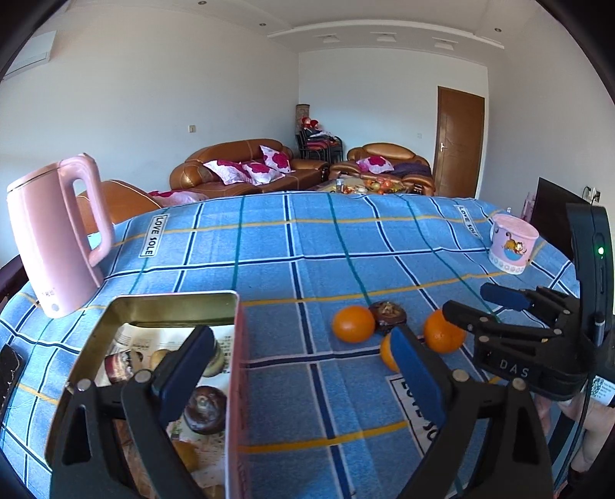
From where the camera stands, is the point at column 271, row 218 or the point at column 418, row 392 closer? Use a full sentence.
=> In the comparison between the point at column 271, row 218 and the point at column 418, row 392, the closer to the camera is the point at column 418, row 392.
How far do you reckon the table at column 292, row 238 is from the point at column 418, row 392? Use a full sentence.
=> The vector from the table at column 292, row 238 to the point at column 418, row 392 has a length of 0.30 metres.
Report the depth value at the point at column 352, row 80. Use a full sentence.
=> Relative to the camera, the point at column 352, row 80 sits at a depth of 3.20 metres.
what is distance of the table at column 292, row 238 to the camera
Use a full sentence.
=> The table at column 292, row 238 lies at roughly 0.35 metres from the camera.
